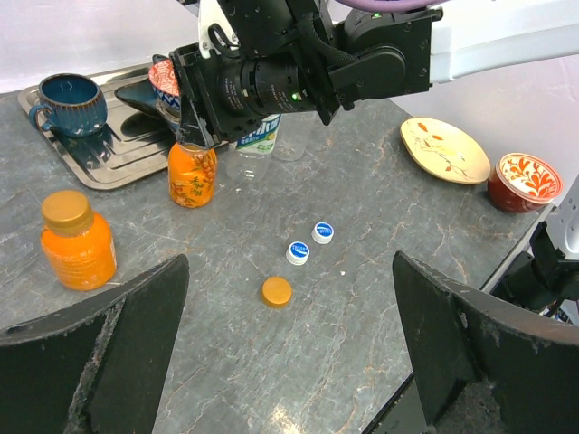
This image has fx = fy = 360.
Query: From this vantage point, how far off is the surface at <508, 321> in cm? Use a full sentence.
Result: The estimated depth of the surface at <508, 321> from the camera is 7.9 centimeters.
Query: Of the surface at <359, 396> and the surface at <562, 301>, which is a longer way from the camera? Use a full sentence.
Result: Between the surface at <562, 301> and the surface at <359, 396>, the one that lies farther from the camera is the surface at <562, 301>.
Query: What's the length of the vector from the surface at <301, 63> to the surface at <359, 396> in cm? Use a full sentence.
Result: The surface at <359, 396> lies at a distance from the surface at <301, 63> of about 35.5 centimeters.
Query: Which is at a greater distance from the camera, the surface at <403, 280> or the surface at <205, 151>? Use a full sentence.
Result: Comparing how far the surface at <403, 280> and the surface at <205, 151> are from the camera, the farther is the surface at <205, 151>.
